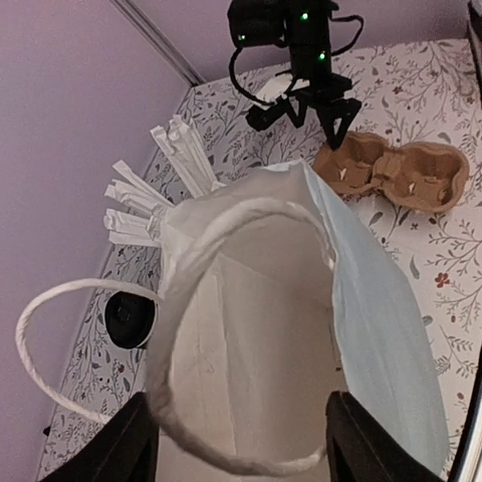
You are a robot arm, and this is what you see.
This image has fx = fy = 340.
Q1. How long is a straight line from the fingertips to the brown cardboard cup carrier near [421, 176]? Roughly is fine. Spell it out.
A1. Forty-one centimetres

